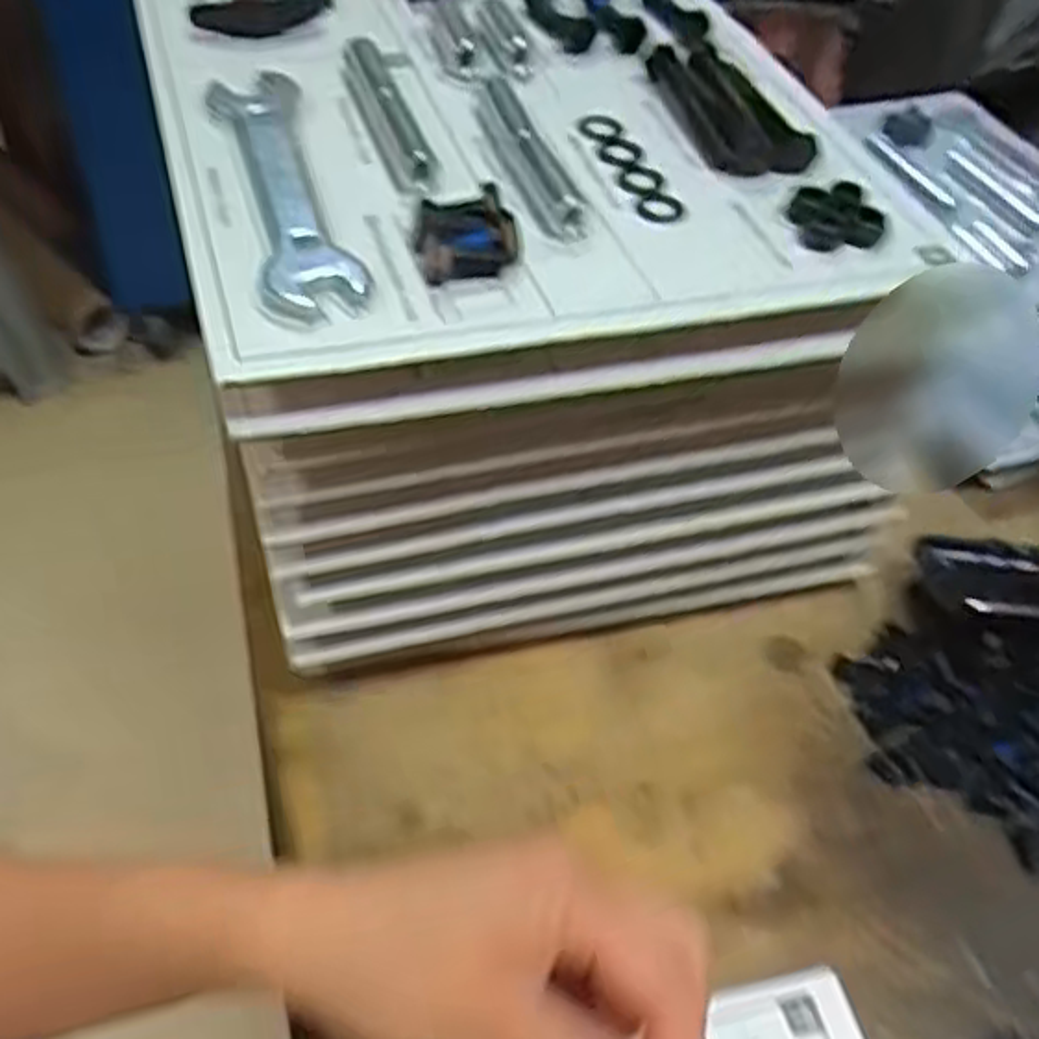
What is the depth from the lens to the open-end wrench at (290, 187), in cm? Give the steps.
Edge pixels: (257, 78), (322, 315)
True size parallel to the image plane: about 8.9 cm
Size in the image = sqrt((322 - 257)^2 + (315 - 78)^2) = 246 px
Focal length: about 1060 px
Depth = focal length * true size / size in the image = 1060 * 8.9 / 246 = 38.3 cm
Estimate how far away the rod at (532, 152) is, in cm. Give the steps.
Edge pixels: (481, 80), (579, 237)
True size parallel to the image plane: about 7.2 cm
Size in the image = sqrt((579 - 481)^2 + (237 - 80)^2) = 185 px
Depth = focal length * true size / size in the image = 1060 * 7.2 / 185 = 41.3 cm
